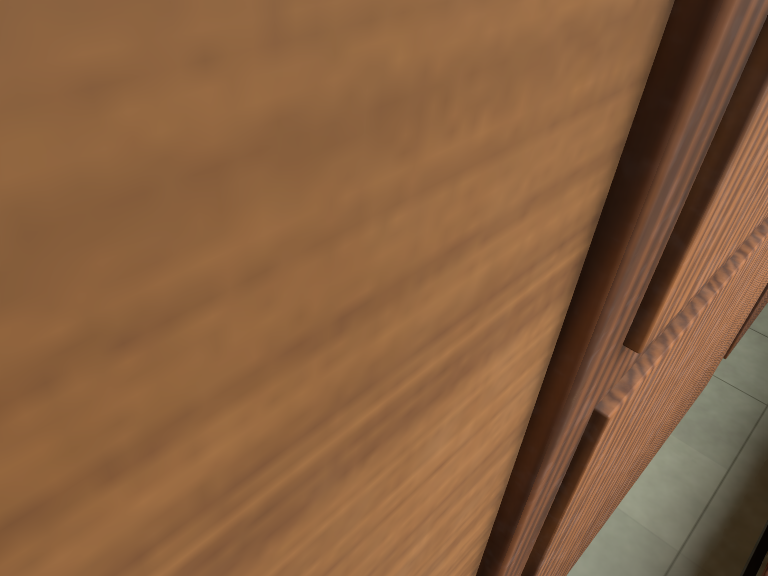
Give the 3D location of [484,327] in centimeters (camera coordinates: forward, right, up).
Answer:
(63.8, 10.3, -4.0)

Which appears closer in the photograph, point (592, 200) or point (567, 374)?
point (592, 200)

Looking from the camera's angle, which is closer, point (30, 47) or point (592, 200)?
point (30, 47)

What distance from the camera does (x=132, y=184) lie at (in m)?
0.258

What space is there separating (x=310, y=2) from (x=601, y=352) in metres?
0.735

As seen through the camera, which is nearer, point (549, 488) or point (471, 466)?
point (471, 466)

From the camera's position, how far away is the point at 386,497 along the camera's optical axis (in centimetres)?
66.9

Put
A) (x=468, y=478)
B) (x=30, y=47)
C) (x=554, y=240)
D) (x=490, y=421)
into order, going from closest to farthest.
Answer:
1. (x=30, y=47)
2. (x=554, y=240)
3. (x=490, y=421)
4. (x=468, y=478)

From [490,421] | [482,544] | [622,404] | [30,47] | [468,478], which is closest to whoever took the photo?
[30,47]

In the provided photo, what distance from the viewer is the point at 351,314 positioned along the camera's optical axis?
435 mm

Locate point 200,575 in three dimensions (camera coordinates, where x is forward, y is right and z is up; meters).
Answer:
(0.456, -0.134, -0.210)

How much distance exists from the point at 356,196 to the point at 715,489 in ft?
9.676

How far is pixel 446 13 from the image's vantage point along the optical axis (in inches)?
13.89

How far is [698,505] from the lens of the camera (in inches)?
105.50

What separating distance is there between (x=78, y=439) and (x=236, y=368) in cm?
9.3

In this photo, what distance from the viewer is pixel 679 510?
2.654 meters

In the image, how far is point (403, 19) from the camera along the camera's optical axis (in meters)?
0.329

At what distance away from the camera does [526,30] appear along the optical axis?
42.3cm

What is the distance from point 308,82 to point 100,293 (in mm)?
137

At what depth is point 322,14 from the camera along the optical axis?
0.944 ft

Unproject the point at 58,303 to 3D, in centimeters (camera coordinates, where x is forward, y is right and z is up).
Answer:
(25.9, -13.5, -0.6)

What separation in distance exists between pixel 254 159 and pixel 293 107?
0.104ft

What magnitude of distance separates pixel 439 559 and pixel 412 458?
0.410 metres
